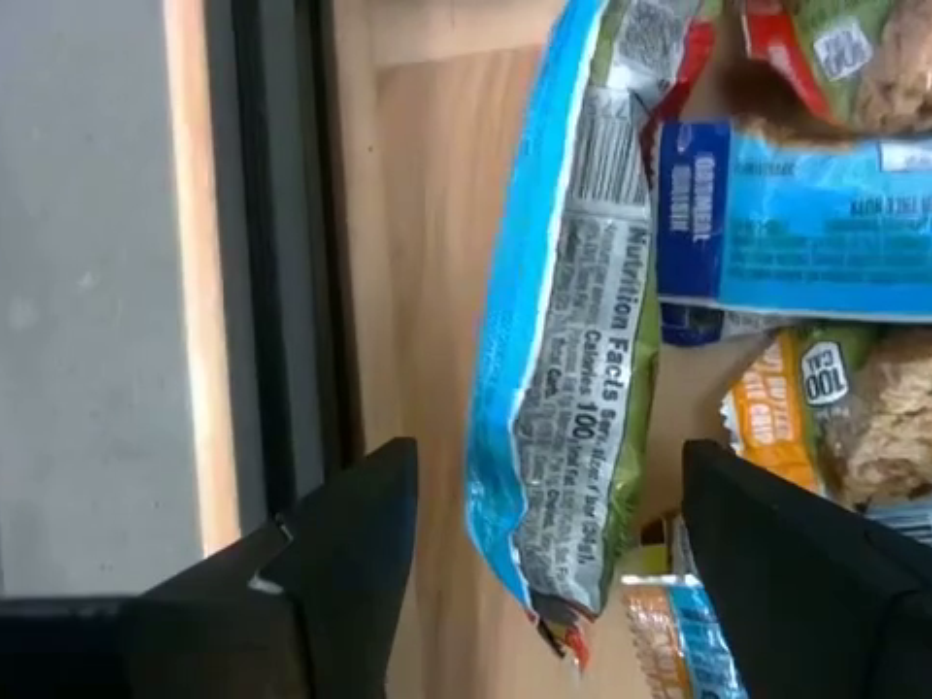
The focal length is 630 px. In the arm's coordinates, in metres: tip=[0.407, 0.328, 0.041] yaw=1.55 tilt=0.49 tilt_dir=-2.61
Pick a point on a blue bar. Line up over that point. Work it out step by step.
Blue bar: pixel (546, 389)
Spot straight below the gripper: (551, 465)
Gap right in the picture ≈ 0.001 m
Gap up in the picture ≈ 0.013 m
Picture right, in the arm's axes = (cos(yaw), sin(yaw)) = (cos(1.55), sin(1.55)) = (0.021, 1.000)
Picture up, in the arm's axes = (-sin(yaw), cos(yaw)) = (-1.000, 0.021)
Move = gap right × picture right + gap up × picture up = 0.001 × (0.021, 1.000) + 0.013 × (-1.000, 0.021) = (-0.013, 0.001) m
New position = tip + move = (0.407, 0.328) + (-0.013, 0.001) = (0.394, 0.329) m
Distance to move = √((-0.013)² + 0.001²) = 0.013 m
Lined up already (within 0.02 m)? 0.013 < 0.02, so yes
